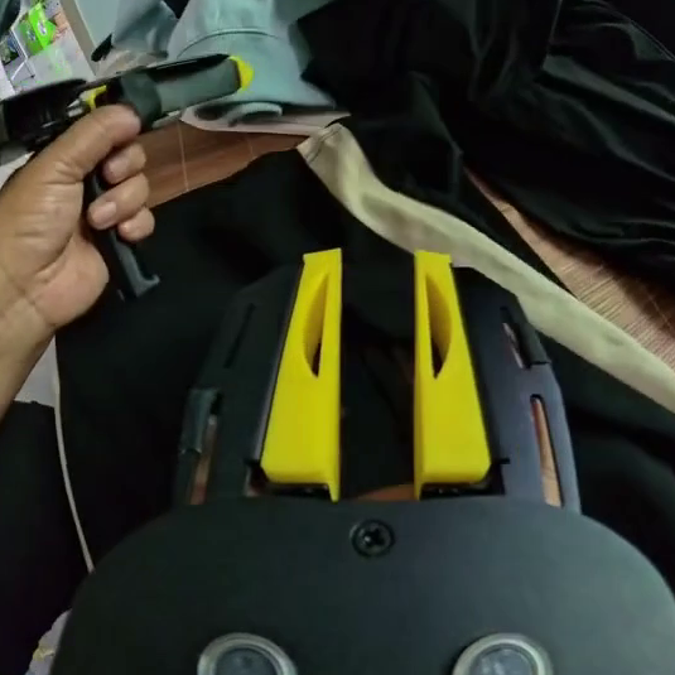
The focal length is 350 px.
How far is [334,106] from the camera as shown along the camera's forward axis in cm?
30.9

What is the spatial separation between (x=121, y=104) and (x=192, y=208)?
5.95 inches

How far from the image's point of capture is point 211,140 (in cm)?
33.7

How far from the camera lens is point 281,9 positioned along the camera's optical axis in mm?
243

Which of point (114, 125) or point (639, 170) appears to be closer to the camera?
point (114, 125)

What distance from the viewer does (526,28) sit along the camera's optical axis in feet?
0.664

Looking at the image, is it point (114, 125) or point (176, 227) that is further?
point (176, 227)

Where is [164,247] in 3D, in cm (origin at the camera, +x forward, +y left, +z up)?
(28.1, 15.1, 7.2)

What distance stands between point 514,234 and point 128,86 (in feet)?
0.989

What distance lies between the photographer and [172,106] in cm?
16.9

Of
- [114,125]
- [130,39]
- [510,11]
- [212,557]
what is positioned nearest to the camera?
[212,557]

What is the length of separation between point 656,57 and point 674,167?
0.124 metres

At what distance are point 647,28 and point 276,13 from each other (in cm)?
39.3

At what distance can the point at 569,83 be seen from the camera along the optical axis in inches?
8.61

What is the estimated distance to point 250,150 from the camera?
326 mm

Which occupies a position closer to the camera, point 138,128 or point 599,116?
point 138,128

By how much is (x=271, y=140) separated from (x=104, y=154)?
21.3 cm

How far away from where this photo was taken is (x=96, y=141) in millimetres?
146

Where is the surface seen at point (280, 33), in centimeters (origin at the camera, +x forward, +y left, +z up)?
(25.9, 6.6, 28.8)

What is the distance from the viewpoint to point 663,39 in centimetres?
17.0

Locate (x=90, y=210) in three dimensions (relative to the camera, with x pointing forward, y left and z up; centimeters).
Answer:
(17.3, 14.9, 6.7)

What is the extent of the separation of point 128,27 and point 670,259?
2.360ft

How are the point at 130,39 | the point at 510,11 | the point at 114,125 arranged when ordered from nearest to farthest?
the point at 114,125
the point at 510,11
the point at 130,39
